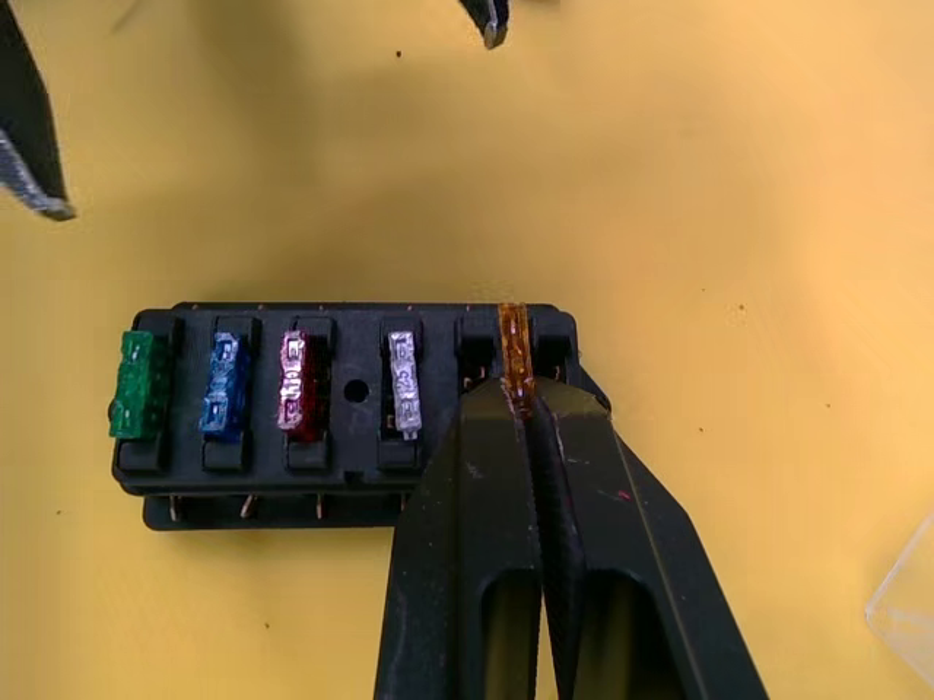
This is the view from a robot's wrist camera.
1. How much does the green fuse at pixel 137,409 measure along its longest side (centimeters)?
Estimated 1.9 cm.
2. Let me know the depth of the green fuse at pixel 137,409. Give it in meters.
Roughly 0.097 m.
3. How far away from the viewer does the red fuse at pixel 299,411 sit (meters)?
About 0.099 m.
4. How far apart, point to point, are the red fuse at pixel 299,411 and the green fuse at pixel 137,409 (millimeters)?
Straight line: 28 mm.
